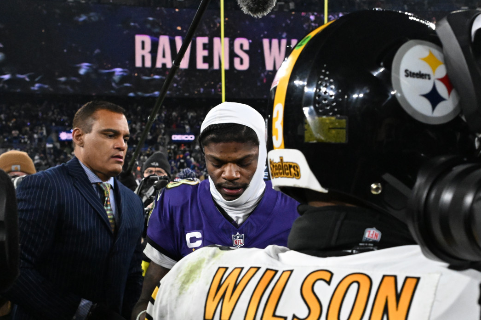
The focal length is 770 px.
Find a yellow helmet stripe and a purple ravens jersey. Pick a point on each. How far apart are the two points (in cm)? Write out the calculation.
Yellow helmet stripe: at (283, 88), depth ≈ 125.8 cm
Purple ravens jersey: at (209, 226), depth ≈ 203.4 cm
Gap in the image plane ≈ 31.4 cm
Depth gap = 203.4 - 125.8 = 77.6 cm
Total distance = √(gap in the image plane² + depth gap²) = √(31.4² + 77.6²) = 83.7 cm
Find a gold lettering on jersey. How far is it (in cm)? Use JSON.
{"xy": [318, 309], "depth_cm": 107.5}
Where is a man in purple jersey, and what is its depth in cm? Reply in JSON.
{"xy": [218, 199], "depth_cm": 206.3}
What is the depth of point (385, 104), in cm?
115.9
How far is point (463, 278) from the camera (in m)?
1.01
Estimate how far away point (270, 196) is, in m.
2.11
